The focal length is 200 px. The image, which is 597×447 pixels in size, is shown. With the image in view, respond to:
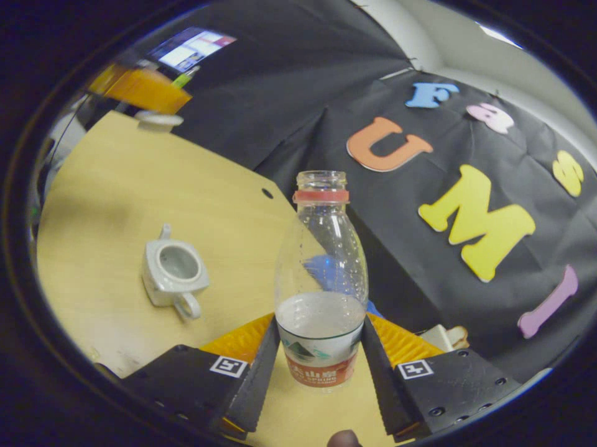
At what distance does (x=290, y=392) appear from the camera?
159mm

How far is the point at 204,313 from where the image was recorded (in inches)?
7.74

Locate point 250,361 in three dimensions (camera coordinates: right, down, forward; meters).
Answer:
(-0.026, 0.074, 0.076)

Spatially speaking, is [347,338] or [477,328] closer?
[347,338]

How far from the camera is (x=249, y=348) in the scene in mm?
89

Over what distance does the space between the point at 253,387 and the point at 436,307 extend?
62.0cm

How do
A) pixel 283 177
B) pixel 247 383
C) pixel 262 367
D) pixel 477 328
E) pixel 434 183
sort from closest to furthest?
1. pixel 247 383
2. pixel 262 367
3. pixel 477 328
4. pixel 434 183
5. pixel 283 177

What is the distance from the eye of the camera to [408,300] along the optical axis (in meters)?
0.53

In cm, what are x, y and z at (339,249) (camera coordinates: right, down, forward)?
(2.2, 1.5, 10.6)

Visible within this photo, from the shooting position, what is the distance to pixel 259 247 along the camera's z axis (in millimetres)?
399

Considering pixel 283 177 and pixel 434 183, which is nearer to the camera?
pixel 434 183

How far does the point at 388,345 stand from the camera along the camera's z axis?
3.38 inches

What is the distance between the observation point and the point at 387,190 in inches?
26.62

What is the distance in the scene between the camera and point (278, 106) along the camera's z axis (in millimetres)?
850

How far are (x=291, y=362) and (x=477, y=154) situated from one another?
88.9cm

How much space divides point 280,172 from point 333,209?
78.1 cm

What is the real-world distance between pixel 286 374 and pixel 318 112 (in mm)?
1020

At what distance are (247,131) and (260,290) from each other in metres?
0.89

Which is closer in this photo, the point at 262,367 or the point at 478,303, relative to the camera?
the point at 262,367

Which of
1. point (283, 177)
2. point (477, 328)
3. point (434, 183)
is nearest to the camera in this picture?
point (477, 328)

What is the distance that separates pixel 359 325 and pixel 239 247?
28.6 cm

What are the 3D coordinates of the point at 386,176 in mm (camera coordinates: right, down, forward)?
(319, -208, 692)

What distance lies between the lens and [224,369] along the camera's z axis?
61 mm
